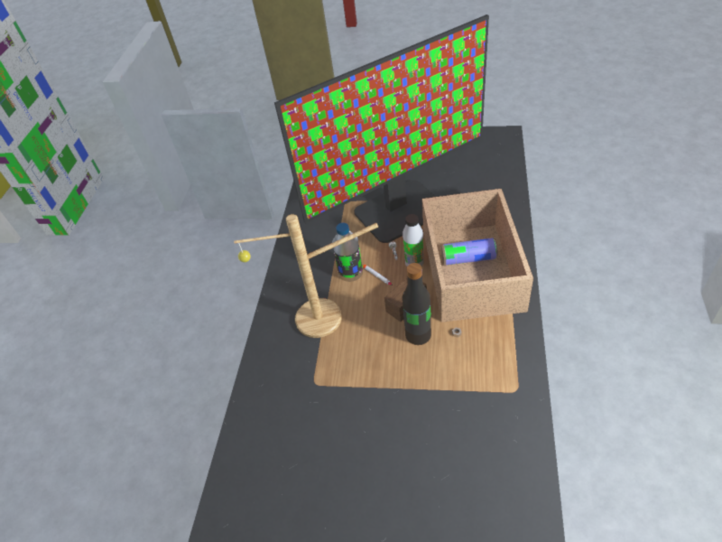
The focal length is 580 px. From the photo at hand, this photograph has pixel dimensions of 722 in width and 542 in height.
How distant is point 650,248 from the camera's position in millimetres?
2513

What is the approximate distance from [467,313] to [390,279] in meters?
0.225

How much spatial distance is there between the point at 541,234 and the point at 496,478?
1.713 metres

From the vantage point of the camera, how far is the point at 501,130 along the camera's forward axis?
71.81 inches

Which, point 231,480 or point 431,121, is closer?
point 231,480

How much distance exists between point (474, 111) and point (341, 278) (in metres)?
0.559

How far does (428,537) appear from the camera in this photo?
3.477ft

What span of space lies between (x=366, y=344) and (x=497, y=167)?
0.708m

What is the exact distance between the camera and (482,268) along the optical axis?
1458mm

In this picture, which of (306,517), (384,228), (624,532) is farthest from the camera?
(624,532)

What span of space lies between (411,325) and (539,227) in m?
1.585

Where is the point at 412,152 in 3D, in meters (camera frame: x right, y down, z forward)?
(0.134, -0.306, 1.506)

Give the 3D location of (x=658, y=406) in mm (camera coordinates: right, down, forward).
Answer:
(1039, 471, 2043)

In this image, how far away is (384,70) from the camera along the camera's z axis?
1298mm

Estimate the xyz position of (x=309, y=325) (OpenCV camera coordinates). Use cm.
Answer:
(-12.3, 12.9, 138.6)

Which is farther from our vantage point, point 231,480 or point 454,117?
point 454,117

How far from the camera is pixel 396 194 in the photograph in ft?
5.214

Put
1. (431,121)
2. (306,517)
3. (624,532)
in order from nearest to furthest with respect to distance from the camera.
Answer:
(306,517), (431,121), (624,532)

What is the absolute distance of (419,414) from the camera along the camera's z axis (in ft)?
4.006

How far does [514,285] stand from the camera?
1287 mm

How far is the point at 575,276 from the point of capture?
2457 mm

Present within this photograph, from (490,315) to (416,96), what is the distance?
0.548 metres
